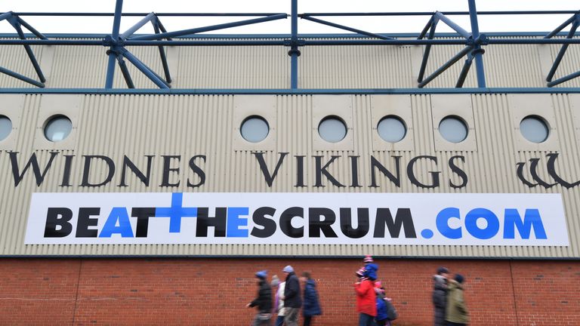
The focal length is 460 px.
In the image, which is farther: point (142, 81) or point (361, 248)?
point (142, 81)

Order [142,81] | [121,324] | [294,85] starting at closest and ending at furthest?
[121,324]
[294,85]
[142,81]

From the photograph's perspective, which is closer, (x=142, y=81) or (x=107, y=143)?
(x=107, y=143)

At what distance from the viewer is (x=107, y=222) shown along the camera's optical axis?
11.8 metres

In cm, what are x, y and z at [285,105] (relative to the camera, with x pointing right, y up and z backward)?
(-14, 162, -1291)

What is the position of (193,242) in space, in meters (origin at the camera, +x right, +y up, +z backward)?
(-2.44, -2.02, -11.62)

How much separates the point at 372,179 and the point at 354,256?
210 centimetres

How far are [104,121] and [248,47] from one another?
33.2ft

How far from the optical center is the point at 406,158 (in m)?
12.3

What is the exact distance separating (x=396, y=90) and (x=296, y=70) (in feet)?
11.0

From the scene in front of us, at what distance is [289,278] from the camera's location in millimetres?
9188

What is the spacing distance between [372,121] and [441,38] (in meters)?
12.1

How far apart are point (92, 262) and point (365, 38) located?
50.9 ft

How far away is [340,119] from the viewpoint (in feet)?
42.1

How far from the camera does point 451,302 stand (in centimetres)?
820

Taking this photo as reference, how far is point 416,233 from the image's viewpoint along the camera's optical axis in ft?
38.0

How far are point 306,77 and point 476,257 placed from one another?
11.8 m

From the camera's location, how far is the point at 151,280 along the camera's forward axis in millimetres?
11469

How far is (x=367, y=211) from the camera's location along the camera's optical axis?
11828mm

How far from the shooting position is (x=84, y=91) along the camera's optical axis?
1298cm

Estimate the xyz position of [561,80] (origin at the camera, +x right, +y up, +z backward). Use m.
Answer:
(11.09, 3.38, -18.75)

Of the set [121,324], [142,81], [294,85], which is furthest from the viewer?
[142,81]

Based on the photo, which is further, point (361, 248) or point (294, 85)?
point (294, 85)
